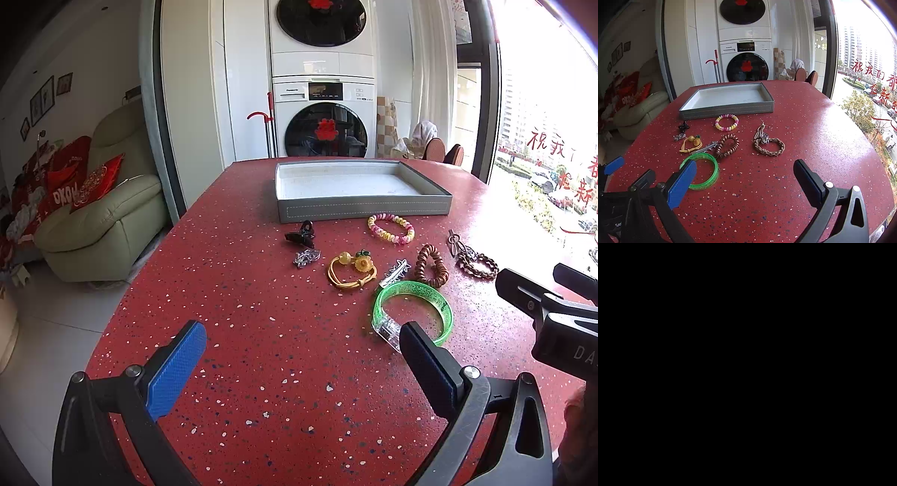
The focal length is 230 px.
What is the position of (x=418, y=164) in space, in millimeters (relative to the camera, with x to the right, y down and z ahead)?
(347, -271, 588)

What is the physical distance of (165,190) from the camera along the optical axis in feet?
3.489

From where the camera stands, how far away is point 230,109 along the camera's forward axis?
1.096 m

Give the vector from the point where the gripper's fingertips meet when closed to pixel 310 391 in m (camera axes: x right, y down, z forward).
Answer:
(0.006, 0.060, 0.010)

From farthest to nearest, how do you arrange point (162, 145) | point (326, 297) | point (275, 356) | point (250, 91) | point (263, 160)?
point (250, 91), point (162, 145), point (263, 160), point (326, 297), point (275, 356)

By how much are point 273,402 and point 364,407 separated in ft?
0.202

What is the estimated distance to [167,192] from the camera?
1.074 meters

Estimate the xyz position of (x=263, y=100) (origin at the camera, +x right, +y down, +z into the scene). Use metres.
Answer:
(-0.213, -0.878, 1.083)

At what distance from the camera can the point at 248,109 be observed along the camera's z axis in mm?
1108

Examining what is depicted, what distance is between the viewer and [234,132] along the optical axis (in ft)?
3.882

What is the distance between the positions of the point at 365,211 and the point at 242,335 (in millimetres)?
237

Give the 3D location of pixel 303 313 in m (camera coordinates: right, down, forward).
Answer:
(0.002, 0.051, 0.198)

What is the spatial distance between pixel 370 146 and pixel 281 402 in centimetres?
143.4

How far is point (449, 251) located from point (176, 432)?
1.131ft

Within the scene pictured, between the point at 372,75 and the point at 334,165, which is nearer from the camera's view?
the point at 334,165

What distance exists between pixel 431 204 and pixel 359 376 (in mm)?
290

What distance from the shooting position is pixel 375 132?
1205mm

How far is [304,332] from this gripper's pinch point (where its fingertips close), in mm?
59

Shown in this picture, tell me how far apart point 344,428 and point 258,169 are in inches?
22.96

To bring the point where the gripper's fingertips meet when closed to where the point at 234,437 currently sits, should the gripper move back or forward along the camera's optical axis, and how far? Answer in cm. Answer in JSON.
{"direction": "back", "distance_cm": 1.8}

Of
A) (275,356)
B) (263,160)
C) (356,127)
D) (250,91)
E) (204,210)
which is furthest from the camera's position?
(356,127)

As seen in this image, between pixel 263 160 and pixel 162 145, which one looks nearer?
pixel 263 160

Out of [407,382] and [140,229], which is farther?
[140,229]

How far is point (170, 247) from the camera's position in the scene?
296 millimetres

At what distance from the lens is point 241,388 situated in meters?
0.144

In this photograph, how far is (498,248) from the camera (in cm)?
25.5

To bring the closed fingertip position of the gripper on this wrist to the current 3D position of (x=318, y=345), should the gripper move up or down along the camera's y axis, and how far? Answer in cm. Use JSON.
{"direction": "down", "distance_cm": 3.5}
